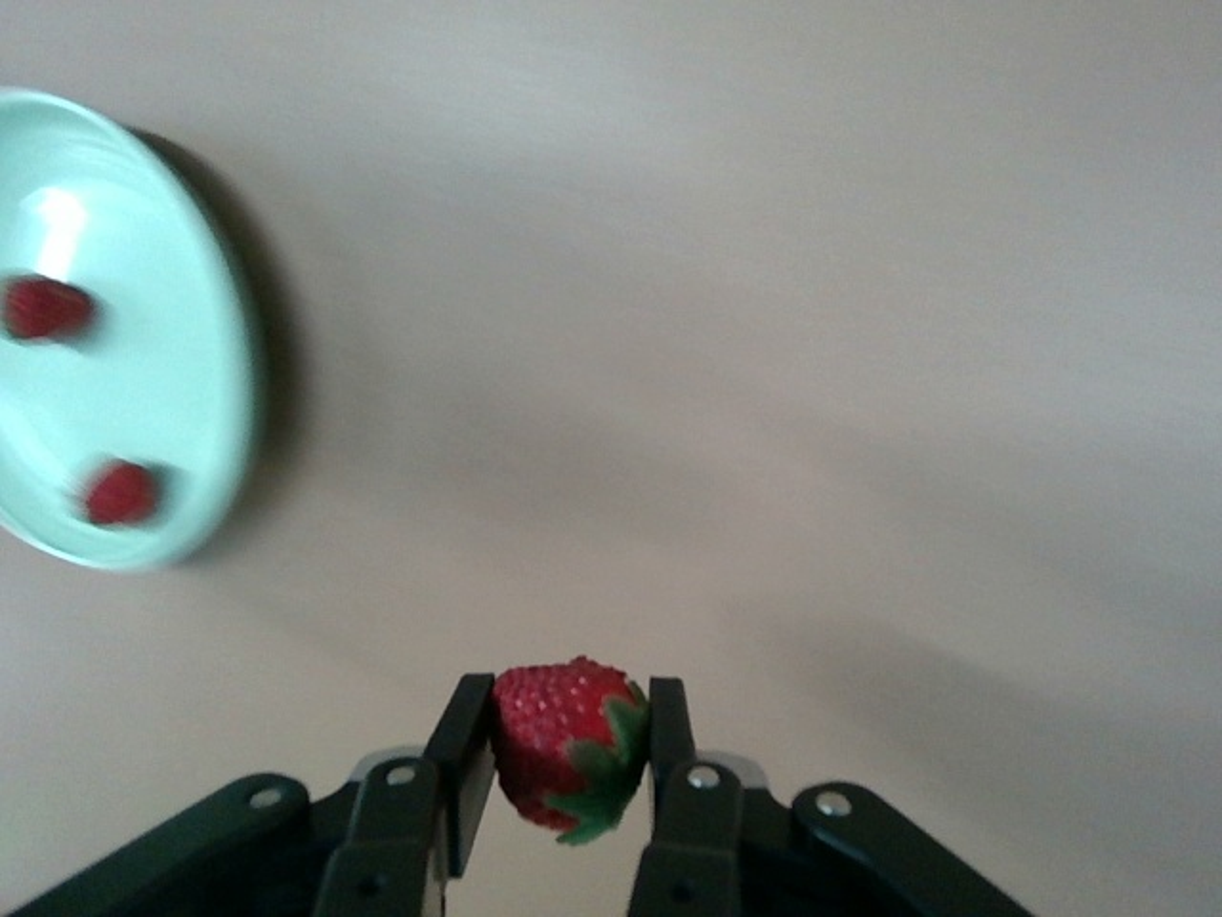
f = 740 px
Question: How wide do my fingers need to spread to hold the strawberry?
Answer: 1.1 inches

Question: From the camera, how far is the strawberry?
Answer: 5.2 inches

